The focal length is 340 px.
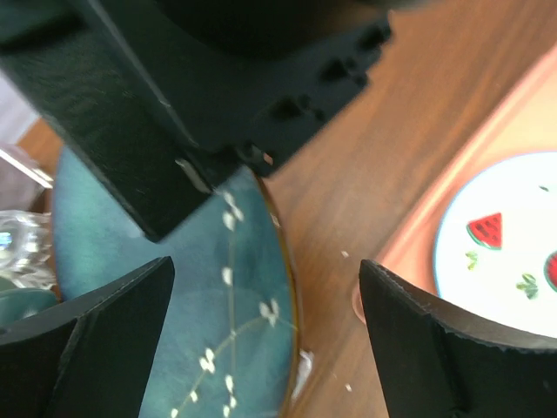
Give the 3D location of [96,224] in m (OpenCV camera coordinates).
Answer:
(-0.130, 0.009, 0.232)

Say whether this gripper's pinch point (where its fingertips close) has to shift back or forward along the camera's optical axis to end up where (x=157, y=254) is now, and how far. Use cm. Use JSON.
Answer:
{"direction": "forward", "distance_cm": 6.1}

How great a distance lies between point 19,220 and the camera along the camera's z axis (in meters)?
0.26

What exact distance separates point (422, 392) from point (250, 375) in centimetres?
10.0

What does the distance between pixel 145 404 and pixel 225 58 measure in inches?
8.92

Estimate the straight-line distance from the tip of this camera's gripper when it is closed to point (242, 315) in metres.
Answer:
0.04

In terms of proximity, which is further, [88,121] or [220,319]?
[220,319]

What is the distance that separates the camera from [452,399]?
7.0cm

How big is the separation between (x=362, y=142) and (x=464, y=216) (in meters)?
0.12

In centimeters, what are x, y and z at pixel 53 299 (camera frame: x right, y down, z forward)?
(-15.7, 5.9, 22.8)

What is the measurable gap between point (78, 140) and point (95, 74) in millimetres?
15

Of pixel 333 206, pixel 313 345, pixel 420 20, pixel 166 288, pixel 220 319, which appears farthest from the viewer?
pixel 420 20

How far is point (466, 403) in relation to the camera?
65 millimetres

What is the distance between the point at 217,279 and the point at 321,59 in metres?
0.13

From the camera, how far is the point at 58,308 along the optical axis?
90 mm

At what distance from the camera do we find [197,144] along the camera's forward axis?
2.65 inches

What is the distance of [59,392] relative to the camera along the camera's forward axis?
2.88 inches

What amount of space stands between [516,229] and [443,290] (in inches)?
3.33

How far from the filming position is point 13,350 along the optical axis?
0.199 feet

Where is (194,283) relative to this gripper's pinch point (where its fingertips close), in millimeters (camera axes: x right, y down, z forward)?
(-43, 16, 44)

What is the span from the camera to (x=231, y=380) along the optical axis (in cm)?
17.6

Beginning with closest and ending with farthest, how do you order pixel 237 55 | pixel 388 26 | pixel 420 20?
pixel 237 55 → pixel 388 26 → pixel 420 20

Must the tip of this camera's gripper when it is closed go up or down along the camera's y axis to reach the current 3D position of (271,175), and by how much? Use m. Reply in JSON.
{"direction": "up", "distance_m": 0.033}

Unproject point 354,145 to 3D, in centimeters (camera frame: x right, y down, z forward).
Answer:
(7.3, -6.9, 35.3)

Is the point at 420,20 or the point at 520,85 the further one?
the point at 420,20

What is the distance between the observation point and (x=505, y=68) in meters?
0.35

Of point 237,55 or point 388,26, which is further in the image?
point 388,26
